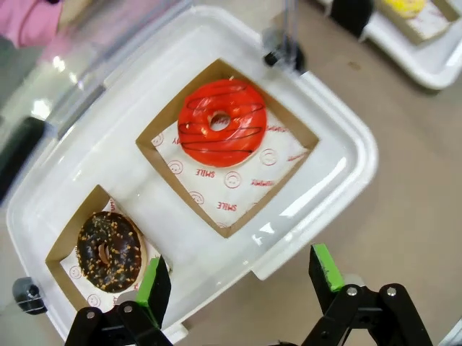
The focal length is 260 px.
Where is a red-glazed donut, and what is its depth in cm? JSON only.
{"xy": [224, 148], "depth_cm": 24.5}
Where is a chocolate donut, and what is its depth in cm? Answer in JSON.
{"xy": [111, 254], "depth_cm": 24.1}
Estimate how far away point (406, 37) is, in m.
0.256
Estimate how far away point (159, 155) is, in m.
0.276
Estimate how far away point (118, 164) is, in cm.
29.7
